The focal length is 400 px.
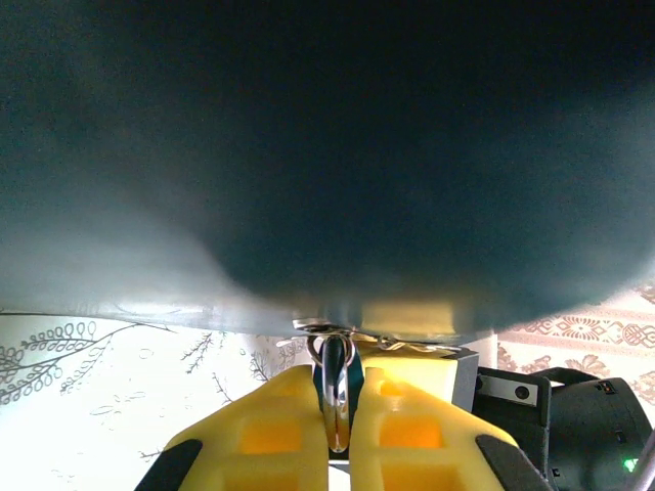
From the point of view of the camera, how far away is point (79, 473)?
0.098 metres

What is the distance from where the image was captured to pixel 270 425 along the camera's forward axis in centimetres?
7.1

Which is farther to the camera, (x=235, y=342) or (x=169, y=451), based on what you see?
(x=235, y=342)

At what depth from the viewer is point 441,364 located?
13.1 cm

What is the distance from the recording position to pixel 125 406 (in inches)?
4.37

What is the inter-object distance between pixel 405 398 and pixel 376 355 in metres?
0.048

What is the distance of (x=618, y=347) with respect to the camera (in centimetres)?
57.1

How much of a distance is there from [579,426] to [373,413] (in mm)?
197

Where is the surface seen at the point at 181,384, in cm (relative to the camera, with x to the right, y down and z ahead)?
(-5.1, 4.7, 13.5)

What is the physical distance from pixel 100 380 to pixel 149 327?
20 mm

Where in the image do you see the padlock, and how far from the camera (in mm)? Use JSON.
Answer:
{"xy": [337, 393], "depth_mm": 79}

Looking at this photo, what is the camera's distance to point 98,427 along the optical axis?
10.3 cm

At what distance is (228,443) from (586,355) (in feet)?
2.169

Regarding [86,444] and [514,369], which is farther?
[514,369]

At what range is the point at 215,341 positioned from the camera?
0.152m

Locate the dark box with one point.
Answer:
[328, 153]

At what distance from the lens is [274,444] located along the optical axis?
0.232ft

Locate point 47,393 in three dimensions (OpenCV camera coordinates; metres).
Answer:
(-0.063, 0.033, 0.088)

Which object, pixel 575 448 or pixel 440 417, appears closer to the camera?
pixel 440 417
